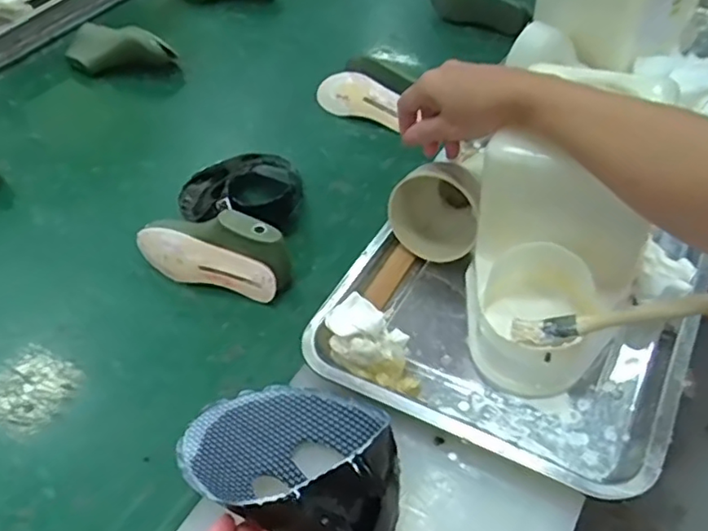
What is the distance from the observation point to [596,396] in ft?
1.637

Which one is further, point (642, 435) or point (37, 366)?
point (37, 366)

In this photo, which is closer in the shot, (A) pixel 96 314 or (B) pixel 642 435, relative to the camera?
(B) pixel 642 435

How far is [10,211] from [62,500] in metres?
0.442

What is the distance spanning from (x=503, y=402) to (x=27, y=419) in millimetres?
436

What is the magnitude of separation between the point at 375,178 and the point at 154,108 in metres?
0.386

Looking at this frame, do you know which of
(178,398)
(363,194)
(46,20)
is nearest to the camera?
(178,398)

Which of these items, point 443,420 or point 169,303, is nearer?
point 443,420

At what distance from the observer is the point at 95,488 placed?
0.528 m

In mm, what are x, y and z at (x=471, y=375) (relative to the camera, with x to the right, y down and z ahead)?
(99, 93, 523)

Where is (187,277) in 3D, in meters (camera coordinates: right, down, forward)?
(-0.182, 0.013, 0.674)

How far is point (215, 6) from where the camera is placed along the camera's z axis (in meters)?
1.237

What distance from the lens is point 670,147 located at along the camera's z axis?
1.272ft

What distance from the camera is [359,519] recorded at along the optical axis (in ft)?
1.298

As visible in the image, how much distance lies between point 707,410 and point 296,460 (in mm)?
1108

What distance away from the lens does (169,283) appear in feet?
2.263

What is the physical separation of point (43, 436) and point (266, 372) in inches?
8.27

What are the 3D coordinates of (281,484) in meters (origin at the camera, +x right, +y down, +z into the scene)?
(-0.054, 0.163, 0.460)

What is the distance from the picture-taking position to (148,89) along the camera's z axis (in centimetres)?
98.9

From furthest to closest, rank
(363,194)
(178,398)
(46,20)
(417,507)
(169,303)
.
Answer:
1. (46,20)
2. (363,194)
3. (169,303)
4. (178,398)
5. (417,507)

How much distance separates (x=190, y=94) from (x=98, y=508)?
25.57 inches

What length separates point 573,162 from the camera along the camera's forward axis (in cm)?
44.9

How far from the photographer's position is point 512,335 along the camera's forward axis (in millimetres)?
477
